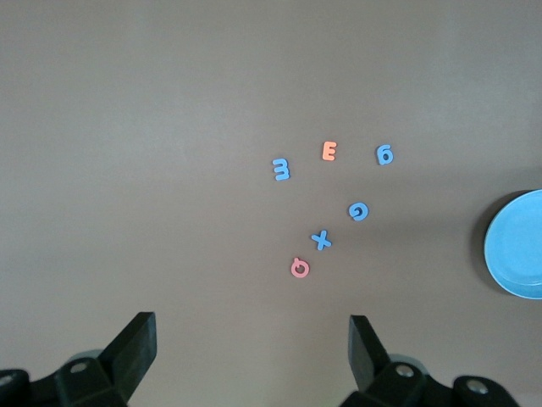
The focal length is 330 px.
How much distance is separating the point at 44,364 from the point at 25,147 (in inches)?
17.40

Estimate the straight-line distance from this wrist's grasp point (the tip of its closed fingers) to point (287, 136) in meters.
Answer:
0.457

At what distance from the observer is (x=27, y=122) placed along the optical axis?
0.598m

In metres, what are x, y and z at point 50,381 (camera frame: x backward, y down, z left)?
(-0.107, 0.058, 0.074)

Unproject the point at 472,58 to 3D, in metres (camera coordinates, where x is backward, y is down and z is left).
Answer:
(-0.545, -0.248, -0.332)

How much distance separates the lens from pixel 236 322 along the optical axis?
641 millimetres

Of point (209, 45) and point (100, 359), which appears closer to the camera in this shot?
point (100, 359)

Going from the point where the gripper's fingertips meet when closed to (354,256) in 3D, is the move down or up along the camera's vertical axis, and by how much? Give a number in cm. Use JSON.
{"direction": "down", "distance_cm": 2.9}

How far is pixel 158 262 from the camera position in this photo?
0.629m

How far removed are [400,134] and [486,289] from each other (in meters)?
0.332

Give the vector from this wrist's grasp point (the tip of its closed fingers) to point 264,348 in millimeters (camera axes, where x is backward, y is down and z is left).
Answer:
(-482, 216, 7)

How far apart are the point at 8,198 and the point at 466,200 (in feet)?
2.794

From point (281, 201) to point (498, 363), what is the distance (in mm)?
523

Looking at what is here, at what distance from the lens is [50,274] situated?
644 mm

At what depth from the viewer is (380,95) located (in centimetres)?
56.1

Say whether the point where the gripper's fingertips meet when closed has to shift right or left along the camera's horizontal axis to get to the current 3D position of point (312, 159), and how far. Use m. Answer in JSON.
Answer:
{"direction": "right", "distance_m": 0.079}

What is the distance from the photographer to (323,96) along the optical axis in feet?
1.857

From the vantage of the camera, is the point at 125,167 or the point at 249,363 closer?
the point at 125,167

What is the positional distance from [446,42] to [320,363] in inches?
24.54

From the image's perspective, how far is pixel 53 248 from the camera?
634mm

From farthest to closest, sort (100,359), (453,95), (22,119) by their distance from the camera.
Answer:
(22,119) > (453,95) > (100,359)

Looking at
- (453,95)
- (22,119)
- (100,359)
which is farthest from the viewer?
(22,119)

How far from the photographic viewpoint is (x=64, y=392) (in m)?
0.098

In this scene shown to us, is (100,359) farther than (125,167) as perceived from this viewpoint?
No

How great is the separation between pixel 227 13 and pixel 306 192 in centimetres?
33.4

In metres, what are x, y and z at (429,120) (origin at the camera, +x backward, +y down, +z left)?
(-0.563, -0.149, -0.270)

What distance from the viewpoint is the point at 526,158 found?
56.5 cm
